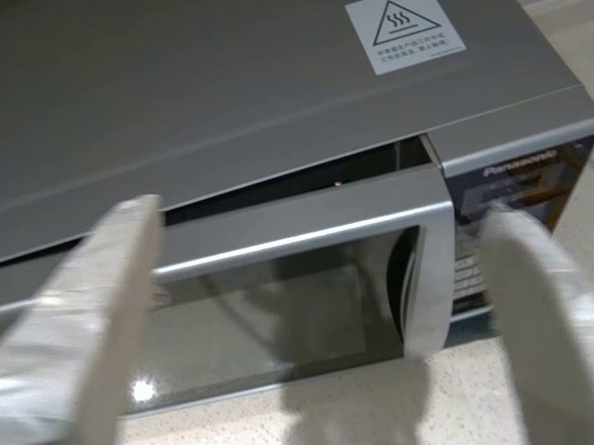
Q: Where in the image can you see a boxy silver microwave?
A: 200,95
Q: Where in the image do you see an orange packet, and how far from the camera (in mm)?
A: No orange packet in view.
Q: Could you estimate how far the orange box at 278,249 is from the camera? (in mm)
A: No orange box in this image.
